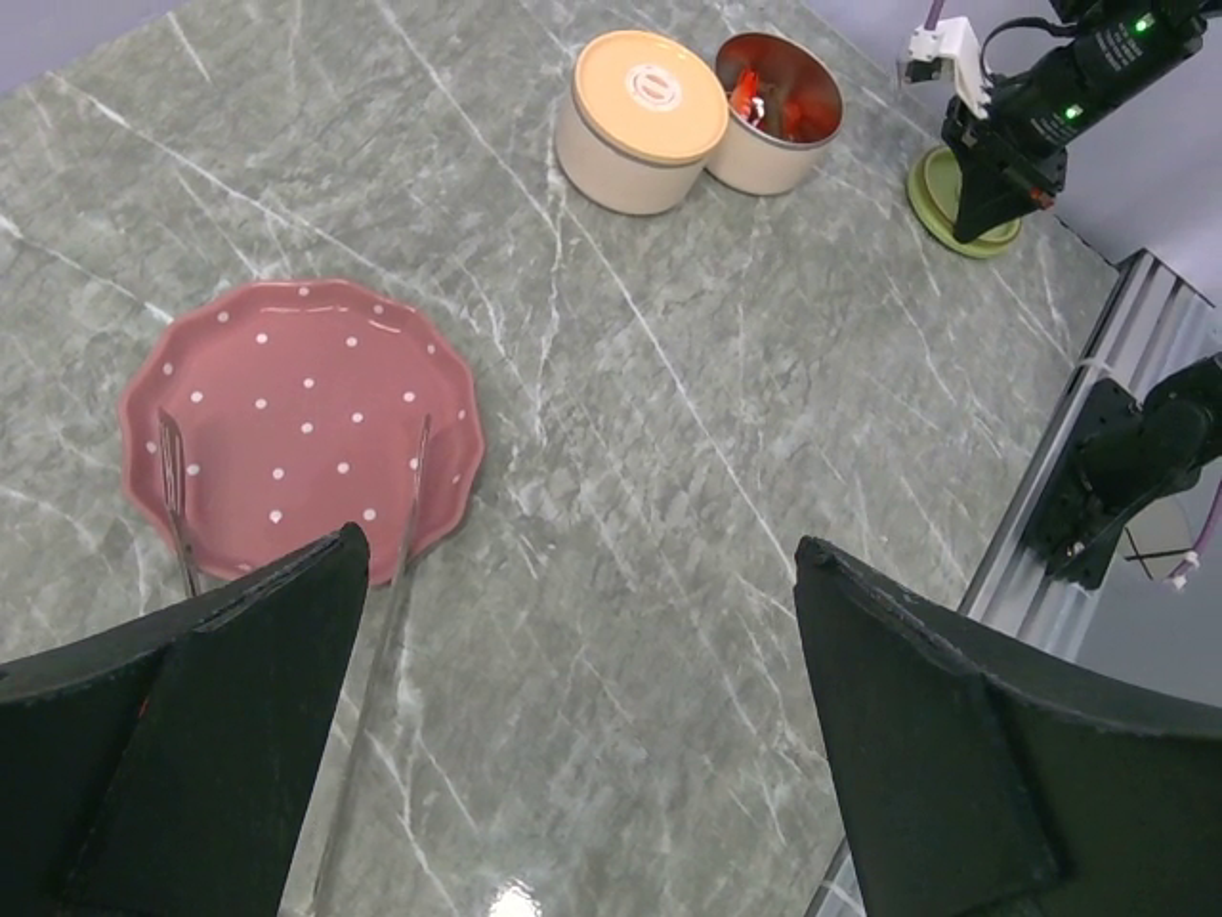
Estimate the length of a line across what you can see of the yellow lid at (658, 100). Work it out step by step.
Real span ~ 11.3 cm
Edge pixels: (577, 60), (722, 132)
Apparent span = sqrt((722 - 577)**2 + (132 - 60)**2) = 162 px
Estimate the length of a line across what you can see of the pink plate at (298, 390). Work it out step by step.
Real span ~ 19.4 cm
Edge pixels: (123, 431), (482, 431)
Apparent span = 482 - 123 = 359 px
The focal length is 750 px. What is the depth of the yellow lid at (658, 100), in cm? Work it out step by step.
Depth = focal length * real span / apparent span = 750 * 11.3 / 162 = 52.3 cm
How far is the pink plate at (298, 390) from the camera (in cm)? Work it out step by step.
Depth = focal length * real span / apparent span = 750 * 19.4 / 359 = 40.5 cm
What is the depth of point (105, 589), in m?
0.39
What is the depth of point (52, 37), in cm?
47.3
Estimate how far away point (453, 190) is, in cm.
53.7
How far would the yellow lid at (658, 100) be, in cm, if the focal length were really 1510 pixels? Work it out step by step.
Depth = focal length * real span / apparent span = 1510 * 11.3 / 162 = 105.3 cm
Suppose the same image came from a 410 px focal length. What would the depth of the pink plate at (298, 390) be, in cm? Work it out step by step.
Depth = focal length * real span / apparent span = 410 * 19.4 / 359 = 22.2 cm
